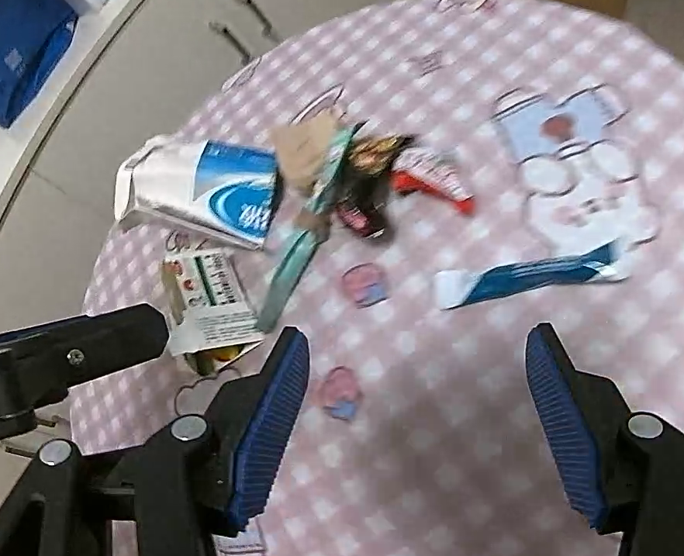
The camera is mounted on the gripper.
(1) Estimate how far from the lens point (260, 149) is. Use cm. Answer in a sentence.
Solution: From where the picture was taken, point (260, 149) is about 36.2 centimeters away.
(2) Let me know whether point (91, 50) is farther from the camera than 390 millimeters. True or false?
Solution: true
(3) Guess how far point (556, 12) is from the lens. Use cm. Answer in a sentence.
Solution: The camera is separated from point (556, 12) by 28.8 centimeters.
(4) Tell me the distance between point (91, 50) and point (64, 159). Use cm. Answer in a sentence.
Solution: In the real scene, point (91, 50) and point (64, 159) are separated by 15.6 centimeters, point to point.
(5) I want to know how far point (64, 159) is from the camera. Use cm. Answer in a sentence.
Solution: In this image, the depth of point (64, 159) is roughly 58.5 centimeters.
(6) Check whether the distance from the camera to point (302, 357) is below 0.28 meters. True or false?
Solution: true
